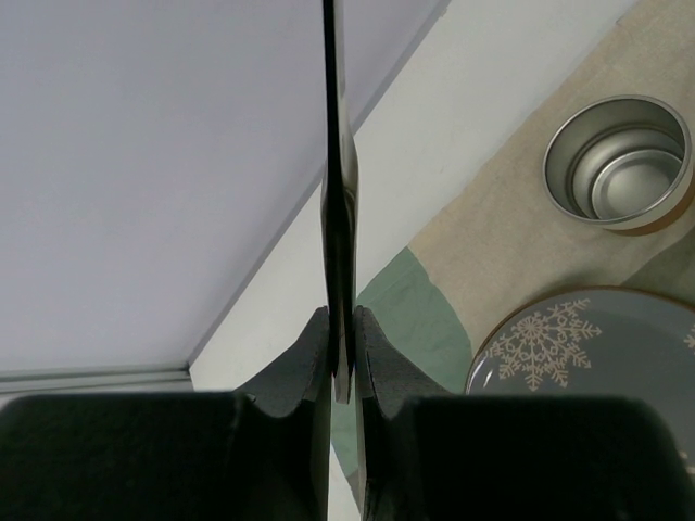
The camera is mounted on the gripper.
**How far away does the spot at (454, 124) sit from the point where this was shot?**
17 inches or so.

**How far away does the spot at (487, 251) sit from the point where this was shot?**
15 inches or so.

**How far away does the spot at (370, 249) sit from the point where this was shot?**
19 inches or so.

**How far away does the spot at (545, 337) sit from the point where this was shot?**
13 inches or so.

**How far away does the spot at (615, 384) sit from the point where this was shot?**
12 inches or so.

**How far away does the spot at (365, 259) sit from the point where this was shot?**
20 inches or so.

